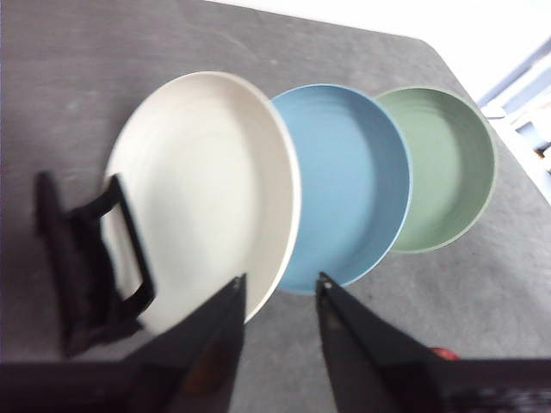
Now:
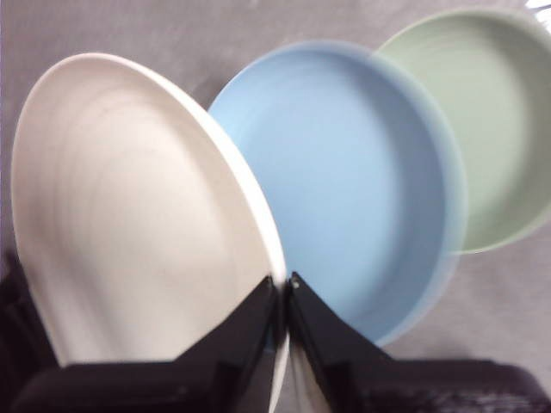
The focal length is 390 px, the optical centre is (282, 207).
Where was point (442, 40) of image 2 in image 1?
[408, 106]
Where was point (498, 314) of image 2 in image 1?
[430, 315]
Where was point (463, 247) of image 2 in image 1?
[408, 248]
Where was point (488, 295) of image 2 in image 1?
[423, 300]
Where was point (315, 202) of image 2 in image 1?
[313, 190]
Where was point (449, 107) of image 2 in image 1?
[408, 152]
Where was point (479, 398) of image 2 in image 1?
on the gripper
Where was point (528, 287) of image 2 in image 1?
[453, 302]
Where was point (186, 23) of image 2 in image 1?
[223, 65]
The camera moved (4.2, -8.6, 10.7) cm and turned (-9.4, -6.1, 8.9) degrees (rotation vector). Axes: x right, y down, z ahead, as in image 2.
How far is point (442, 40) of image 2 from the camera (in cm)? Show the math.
Same point in image 1: (408, 106)
Lens distortion: small
Without the rotation = (408, 106) rotated by (9.4, 6.1, -8.9) degrees = (441, 4)
Shift in y = 4 - 40 = -36 px
Pixels from centre = 4 - 207 = -203 px
Depth = (focal length * move down - pixels from centre * move ahead) / shift = (390 * (-8.6) - (-203) * 10.7) / (-36) = (-3354 - (-2172.1)) / (-36) = -1181.9 / (-36) = 32.8 cm
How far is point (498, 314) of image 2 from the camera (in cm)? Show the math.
Same point in image 1: (430, 315)
Lens distortion: small
Without the rotation = (430, 315) rotated by (9.4, 6.1, -8.9) degrees = (485, 225)
Shift in y = 225 - 314 = -89 px
Pixels from centre = 225 - 207 = 18 px
Depth = (focal length * move down - pixels from centre * move ahead) / shift = (390 * (-8.6) - 18 * 10.7) / (-89) = (-3354 - 192.6) / (-89) = -3546.6 / (-89) = 39.8 cm
